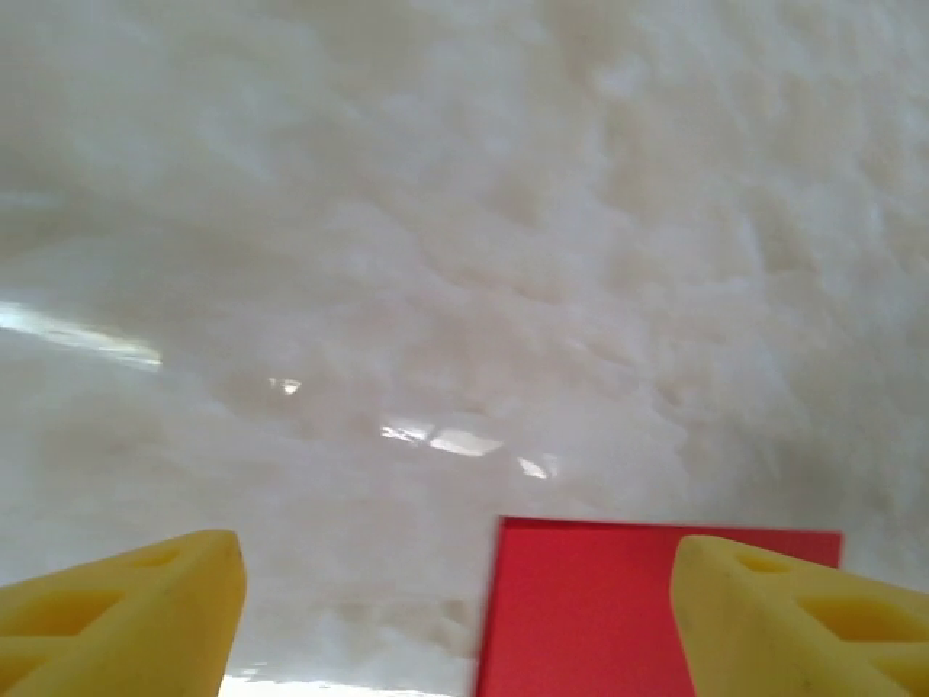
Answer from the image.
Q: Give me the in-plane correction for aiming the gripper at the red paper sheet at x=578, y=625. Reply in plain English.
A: Go 46 mm to the right and 116 mm down.
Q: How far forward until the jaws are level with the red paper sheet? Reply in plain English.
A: 80 mm ahead.
